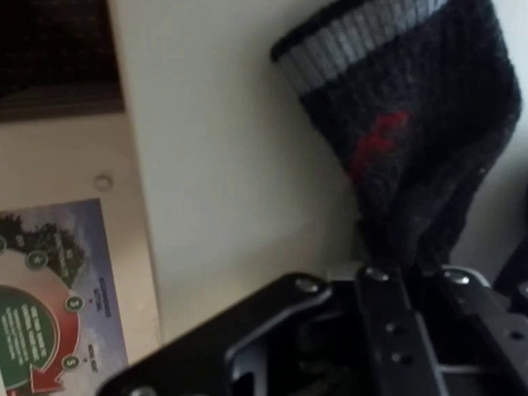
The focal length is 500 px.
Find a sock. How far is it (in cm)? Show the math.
Position in the image: (394, 62)
Edges: (338, 158), (509, 60)
Size in pixels = sqrt((509 - 338)**2 + (158 - 60)**2) = 197 px
Real size ~ 5.8 cm
Distance = focal length * real size / size in pixels = 500 * 5.8 / 197 = 14.7 cm
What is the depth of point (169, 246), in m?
0.15
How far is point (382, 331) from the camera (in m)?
0.10
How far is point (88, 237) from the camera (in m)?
0.31
